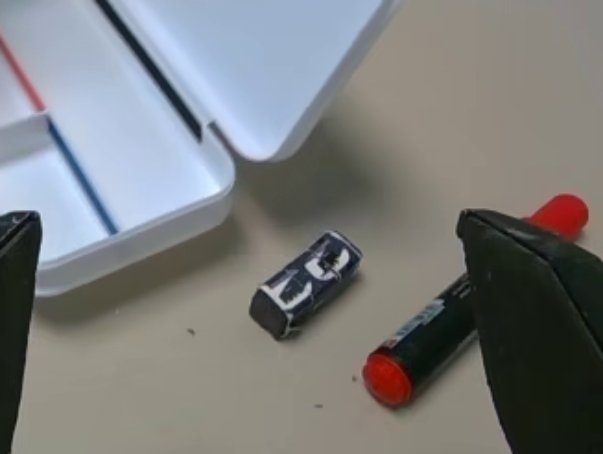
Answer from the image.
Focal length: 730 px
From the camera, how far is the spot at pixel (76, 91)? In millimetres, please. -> Around 266 millimetres.
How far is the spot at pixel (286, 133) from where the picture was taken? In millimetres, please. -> Around 230 millimetres.
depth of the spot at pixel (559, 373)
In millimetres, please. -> Around 95 millimetres.
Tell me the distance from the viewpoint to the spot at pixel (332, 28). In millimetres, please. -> Around 219 millimetres.
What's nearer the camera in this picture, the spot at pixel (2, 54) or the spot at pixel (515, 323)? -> The spot at pixel (515, 323).
